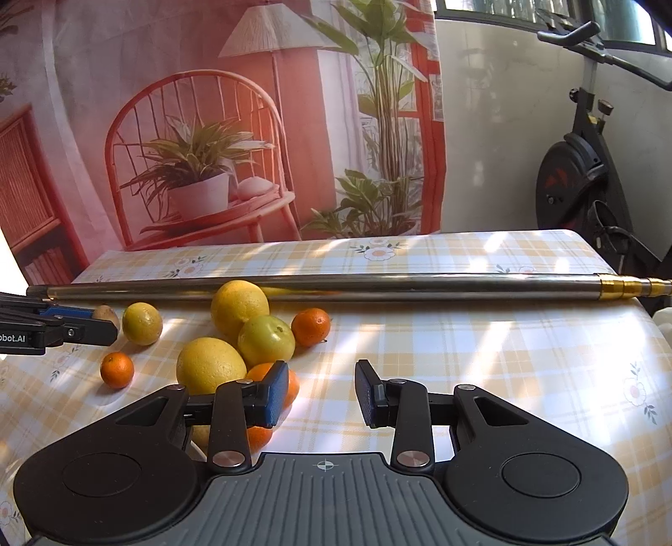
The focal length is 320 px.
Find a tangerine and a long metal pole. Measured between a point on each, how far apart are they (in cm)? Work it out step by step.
Tangerine: at (311, 326), depth ≈ 26.3 cm
Long metal pole: at (365, 287), depth ≈ 30.0 cm
Offset in the image plane ≈ 6.1 cm
Depth offset = 30.0 − 26.3 = 3.7 cm
Straight-line distance = √(offset in the image plane² + depth offset²) = √(6.1² + 3.7²) = 7.1 cm
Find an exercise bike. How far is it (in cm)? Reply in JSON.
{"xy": [579, 190], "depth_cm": 70.0}
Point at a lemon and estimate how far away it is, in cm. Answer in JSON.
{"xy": [208, 363], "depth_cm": 21.2}
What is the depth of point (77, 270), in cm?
58.1
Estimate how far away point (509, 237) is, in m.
0.384
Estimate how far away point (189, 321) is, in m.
0.334
